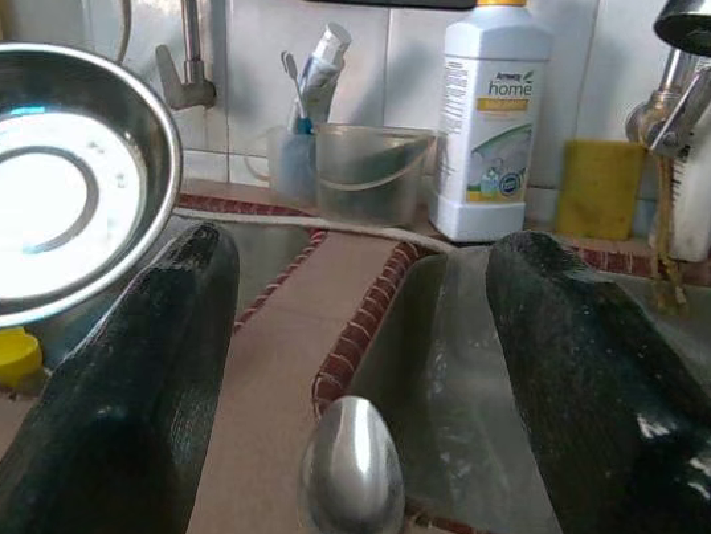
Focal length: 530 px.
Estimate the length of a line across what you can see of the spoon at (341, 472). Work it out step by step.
Real size: about 4.1 cm
Opposite edges: (301, 472), (401, 472)
Apparent size = 401 - 301 = 100 px
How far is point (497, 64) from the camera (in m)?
0.435
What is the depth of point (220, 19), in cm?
60.8
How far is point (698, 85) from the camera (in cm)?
40.2
